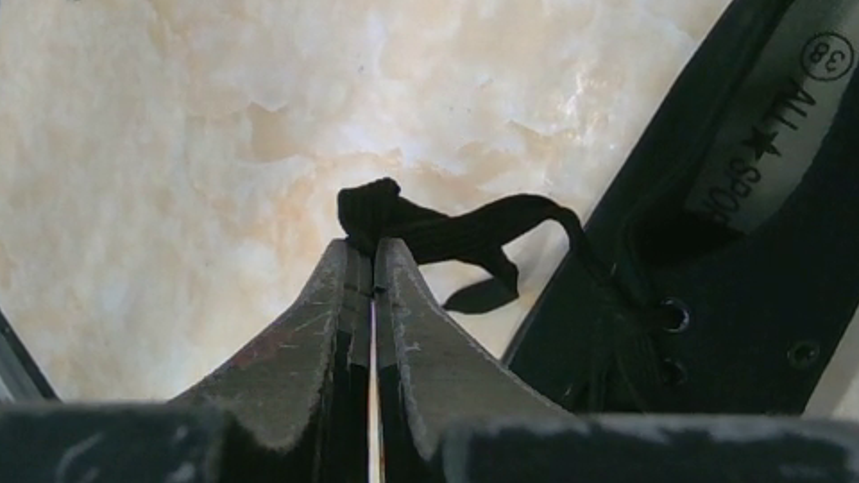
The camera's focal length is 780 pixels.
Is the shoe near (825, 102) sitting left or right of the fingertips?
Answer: Right
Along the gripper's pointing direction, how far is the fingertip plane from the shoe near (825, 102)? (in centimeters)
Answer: Approx. 3.9 centimeters
